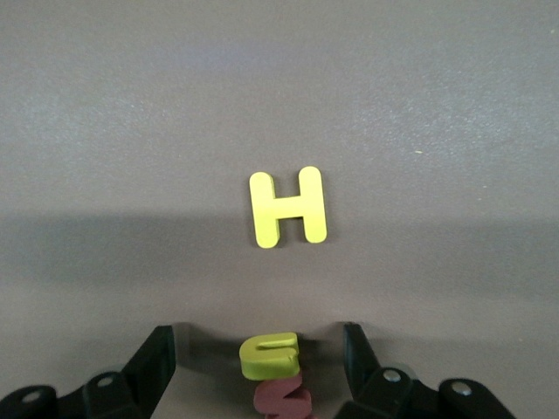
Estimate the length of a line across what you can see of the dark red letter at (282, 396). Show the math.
True span ≈ 2.4 cm
Edge pixels: (254, 398), (310, 395)
Span in pixels = √((310 - 254)² + (398 - 395)²) = 56 px
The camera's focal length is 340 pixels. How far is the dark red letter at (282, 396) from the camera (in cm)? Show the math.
Depth = focal length · true span / span in pixels = 340 · 2.4 / 56 = 14.6 cm
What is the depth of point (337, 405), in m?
0.154
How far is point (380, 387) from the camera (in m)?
0.102
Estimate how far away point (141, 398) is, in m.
0.117
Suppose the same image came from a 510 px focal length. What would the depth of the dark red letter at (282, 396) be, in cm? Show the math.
Depth = focal length · true span / span in pixels = 510 · 2.4 / 56 = 21.9 cm
